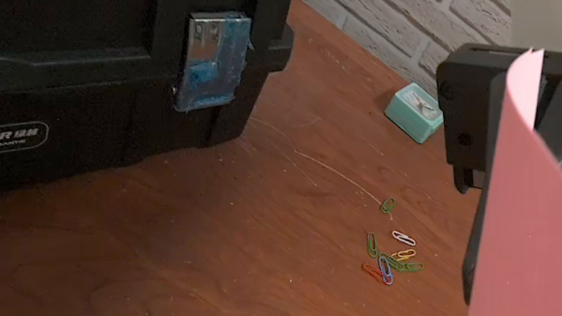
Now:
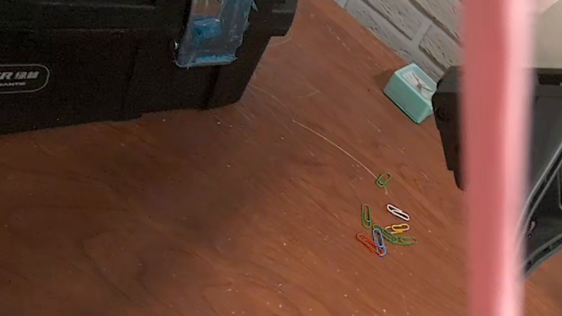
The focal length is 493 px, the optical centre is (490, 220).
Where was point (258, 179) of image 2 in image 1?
[261, 216]
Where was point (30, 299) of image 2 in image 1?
out of view
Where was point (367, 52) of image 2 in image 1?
[367, 73]
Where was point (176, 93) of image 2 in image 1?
[177, 134]
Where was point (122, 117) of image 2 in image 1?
[124, 163]
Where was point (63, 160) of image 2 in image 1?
[67, 212]
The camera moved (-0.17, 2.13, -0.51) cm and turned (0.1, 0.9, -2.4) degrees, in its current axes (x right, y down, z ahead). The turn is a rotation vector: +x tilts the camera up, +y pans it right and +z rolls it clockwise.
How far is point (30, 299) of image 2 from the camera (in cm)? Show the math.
In image 1: out of view, so can't triangulate
Estimated depth ≈ 28.0 cm
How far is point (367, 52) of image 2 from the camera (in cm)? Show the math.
In image 1: (367, 73)
Lens distortion: small, but non-square pixels can throw off triangulation
Estimated depth ≈ 64.6 cm
